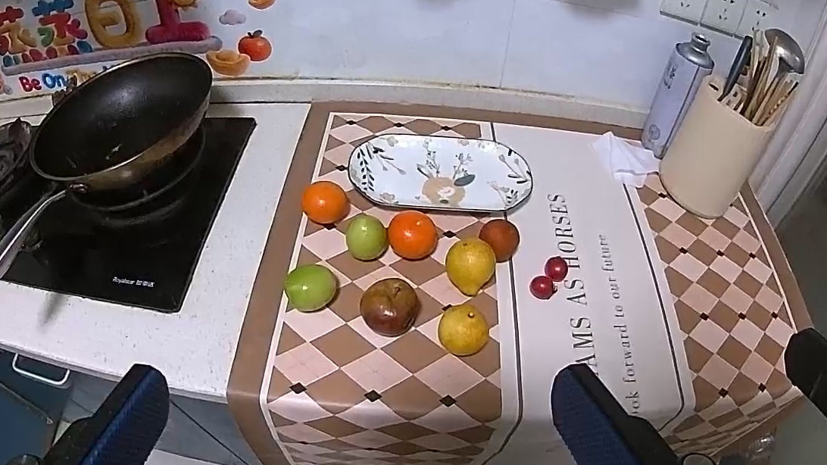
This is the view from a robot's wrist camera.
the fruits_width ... 6.6cm
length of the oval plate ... 28.8cm
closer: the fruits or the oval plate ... the fruits
